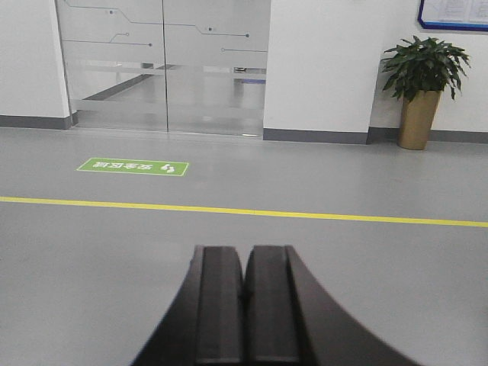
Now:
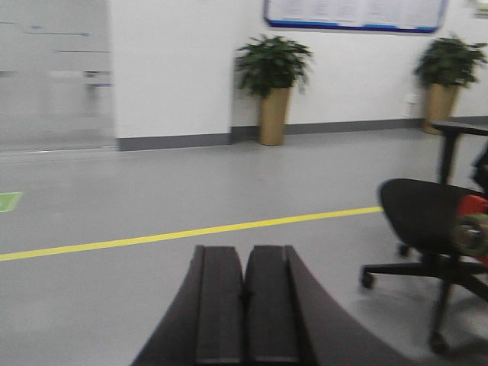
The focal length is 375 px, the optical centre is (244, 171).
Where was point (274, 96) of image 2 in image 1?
[422, 99]
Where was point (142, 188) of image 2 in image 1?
[279, 173]
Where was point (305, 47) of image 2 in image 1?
[462, 50]
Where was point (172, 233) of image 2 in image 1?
[301, 213]
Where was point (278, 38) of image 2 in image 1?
[432, 40]
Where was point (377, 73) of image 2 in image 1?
out of view
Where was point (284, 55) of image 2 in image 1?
[437, 57]
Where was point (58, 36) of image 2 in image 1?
[226, 37]
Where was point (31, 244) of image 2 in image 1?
[190, 203]
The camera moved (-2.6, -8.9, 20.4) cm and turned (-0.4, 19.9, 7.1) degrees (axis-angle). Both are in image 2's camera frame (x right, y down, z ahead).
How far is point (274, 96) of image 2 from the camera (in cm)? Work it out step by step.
Same point in image 1: (422, 99)
Lens distortion: small
Corrected for the turn = (422, 99) rotated by (0.4, -19.9, -7.1) degrees = (271, 91)
Disparity in y = 91 - 96 = -5 px, too small to triangulate
Depth by eye ≈ 339.0 cm
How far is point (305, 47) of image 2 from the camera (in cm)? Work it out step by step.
Same point in image 1: (462, 50)
Lens distortion: small
Corrected for the turn = (462, 50) rotated by (0.4, -19.9, -7.1) degrees = (298, 46)
Disparity in x = 298 - 305 = -7 px, too small to triangulate
Depth by eye ≈ 329.7 cm
